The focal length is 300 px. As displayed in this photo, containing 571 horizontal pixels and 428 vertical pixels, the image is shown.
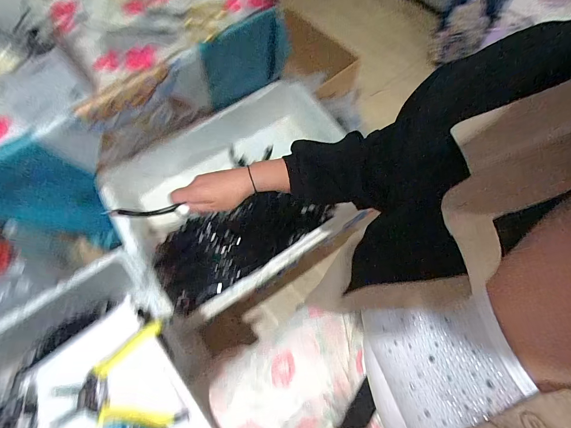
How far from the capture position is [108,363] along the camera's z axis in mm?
376

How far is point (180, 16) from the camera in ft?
1.948

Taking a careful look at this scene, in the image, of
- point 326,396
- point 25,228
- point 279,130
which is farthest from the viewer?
point 279,130

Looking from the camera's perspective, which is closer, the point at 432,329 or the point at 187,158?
the point at 432,329

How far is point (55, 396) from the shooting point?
1.195 feet

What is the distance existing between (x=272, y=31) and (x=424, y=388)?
0.728 m

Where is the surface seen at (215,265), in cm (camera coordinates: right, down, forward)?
(-15.3, 11.3, 65.9)

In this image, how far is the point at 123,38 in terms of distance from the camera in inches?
22.24

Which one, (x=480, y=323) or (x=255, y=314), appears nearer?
(x=480, y=323)

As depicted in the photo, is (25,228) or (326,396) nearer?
(326,396)

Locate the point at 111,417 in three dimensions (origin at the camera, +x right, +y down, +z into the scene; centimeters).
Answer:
(-20.1, 23.6, 35.0)

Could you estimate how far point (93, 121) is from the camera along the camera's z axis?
1.845ft

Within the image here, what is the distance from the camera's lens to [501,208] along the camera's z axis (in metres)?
0.176

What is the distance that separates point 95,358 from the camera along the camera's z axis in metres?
0.377

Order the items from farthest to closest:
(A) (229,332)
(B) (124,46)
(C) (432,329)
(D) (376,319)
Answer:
1. (A) (229,332)
2. (B) (124,46)
3. (D) (376,319)
4. (C) (432,329)

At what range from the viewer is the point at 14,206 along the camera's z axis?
0.582m

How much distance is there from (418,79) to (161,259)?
1.234 metres

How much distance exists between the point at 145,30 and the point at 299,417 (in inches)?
27.71

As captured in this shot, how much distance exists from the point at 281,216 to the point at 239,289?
0.613ft

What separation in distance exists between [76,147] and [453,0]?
123.4 cm

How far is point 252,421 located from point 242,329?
49.1 cm

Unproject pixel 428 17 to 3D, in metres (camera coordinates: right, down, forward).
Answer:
(0.562, -0.777, 1.181)

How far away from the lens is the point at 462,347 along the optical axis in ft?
0.714
